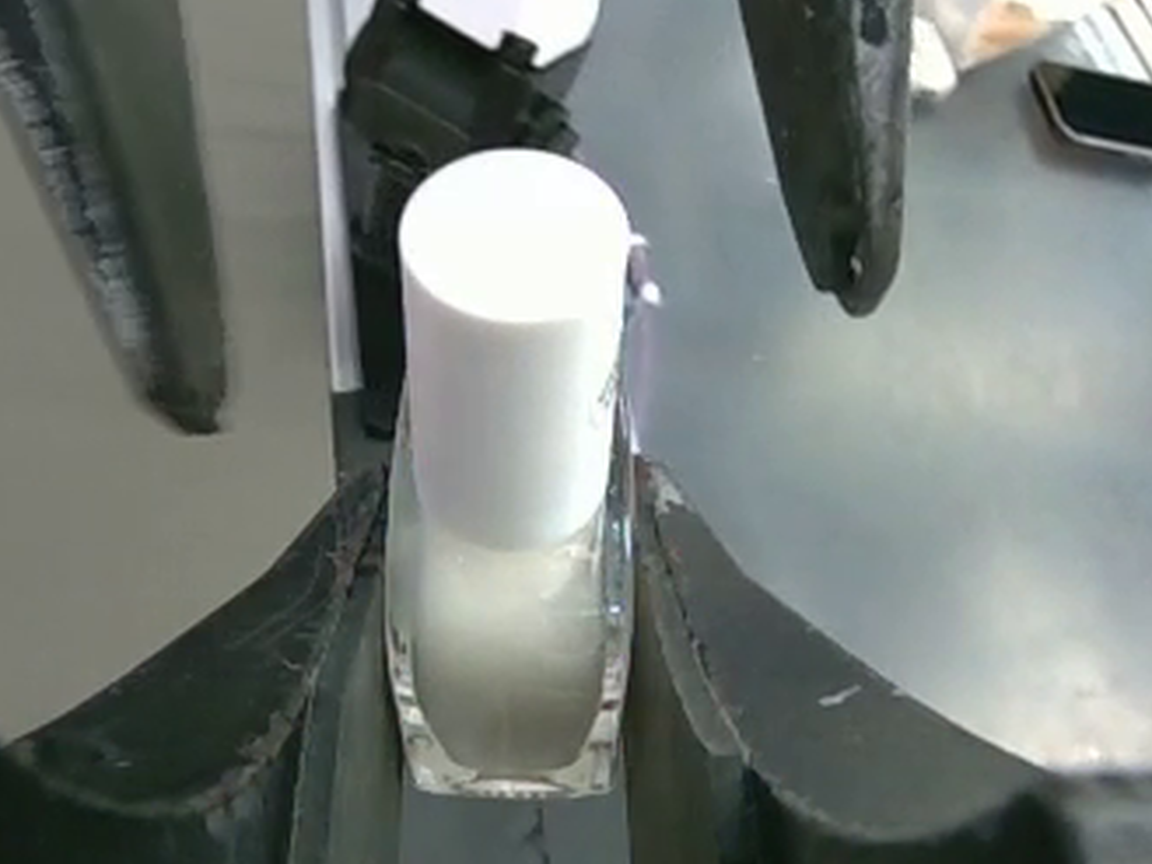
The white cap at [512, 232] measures 1.5 cm across.
